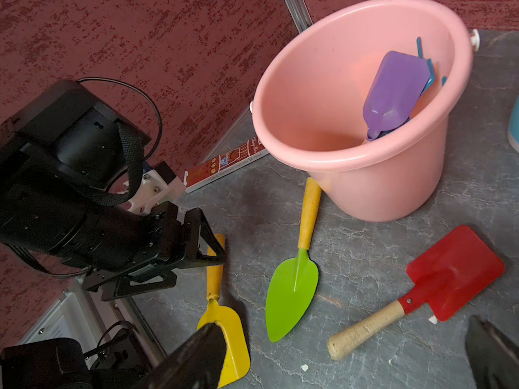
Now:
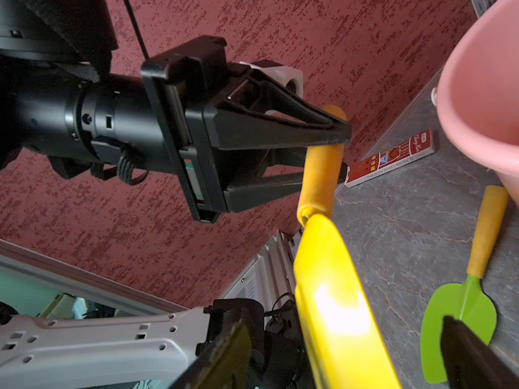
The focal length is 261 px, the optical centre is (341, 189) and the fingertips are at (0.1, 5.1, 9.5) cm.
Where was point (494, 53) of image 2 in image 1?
[296, 80]
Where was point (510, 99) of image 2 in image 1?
[312, 115]
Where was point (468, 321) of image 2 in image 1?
[299, 285]
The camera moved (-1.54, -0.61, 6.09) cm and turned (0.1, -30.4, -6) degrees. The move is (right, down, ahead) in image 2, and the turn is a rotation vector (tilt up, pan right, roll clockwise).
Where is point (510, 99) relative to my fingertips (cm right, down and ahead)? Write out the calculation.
Same point in image 1: (312, 115)
Lens distortion: small
Corrected for the turn = (312, 115) rotated by (-0.1, 30.4, 6) degrees = (466, 113)
Parallax in x = 466 - 510 = -44 px
Pixels from centre = 466 - 341 = 125 px
Depth = (focal length * move right - pixels from centre * move ahead) / parallax = (261 * (-1.54) - 125 * 6.09) / (-44) = (-401.94 - 761.25) / (-44) = -1163.19 / (-44) = 26.4 cm
Right of the camera: about 17.1 cm
Down from the camera: about -8.4 cm
From the fingertips = (right, down, depth) - fingertips = (17.1, -8.4, 26.4) - (0.1, 5.1, 9.5) = (17.0, -13.5, 16.9) cm
Would the fingertips close on that exact spot? no
